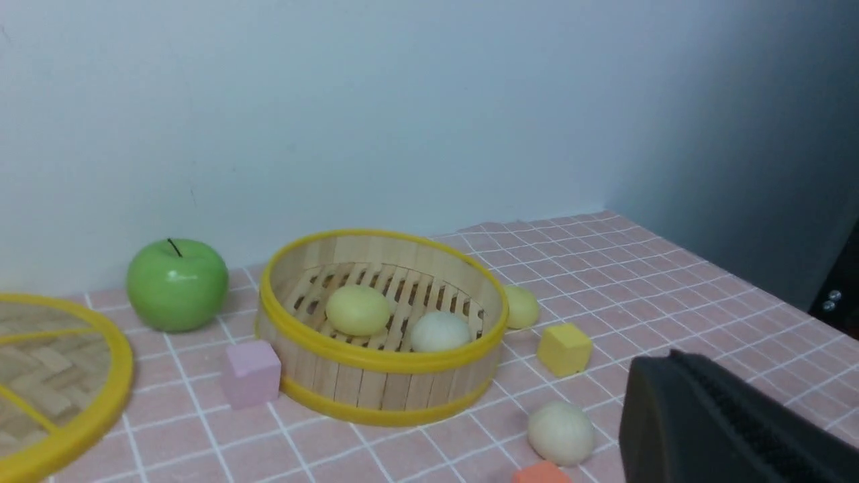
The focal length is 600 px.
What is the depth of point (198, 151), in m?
0.53
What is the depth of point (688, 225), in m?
1.16
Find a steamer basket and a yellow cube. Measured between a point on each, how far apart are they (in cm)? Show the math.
Steamer basket: pixel (371, 383), depth ~ 44.5 cm
Yellow cube: pixel (565, 347), depth ~ 55.9 cm
Gap across the image ~ 16.7 cm
Depth gap = 55.9 - 44.5 = 11.4 cm
Total distance = sqrt(gap across the image**2 + depth gap**2) = sqrt(16.7**2 + 11.4**2) = 20.2 cm
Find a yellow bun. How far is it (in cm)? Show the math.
Pixel: (356, 307)
Opposite edges: (325, 310), (389, 310)
Span in pixels = 389 - 325 = 64 px
Real span ~ 5.5 cm
Distance = focal length * real span / span in pixels = 600 * 5.5 / 64 = 51.6 cm
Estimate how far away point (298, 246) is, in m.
0.57
